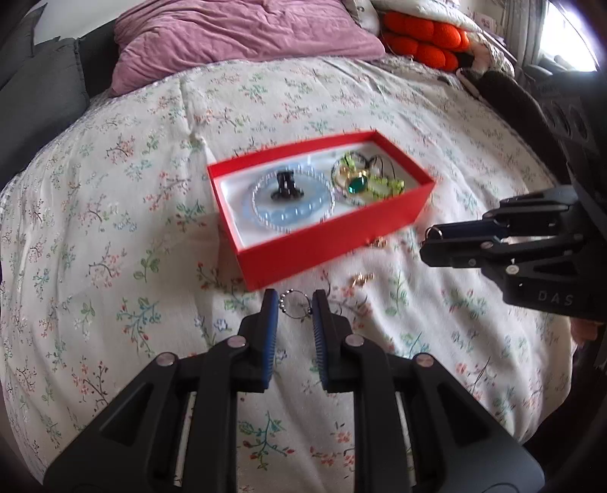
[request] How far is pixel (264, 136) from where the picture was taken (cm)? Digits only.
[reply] 28.2
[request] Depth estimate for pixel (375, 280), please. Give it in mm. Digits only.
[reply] 182
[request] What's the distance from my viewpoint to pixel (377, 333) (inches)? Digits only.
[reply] 6.2
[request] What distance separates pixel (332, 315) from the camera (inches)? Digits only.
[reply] 3.9
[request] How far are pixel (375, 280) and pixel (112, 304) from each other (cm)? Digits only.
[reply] 22.8
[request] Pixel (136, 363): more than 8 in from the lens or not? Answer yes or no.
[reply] no
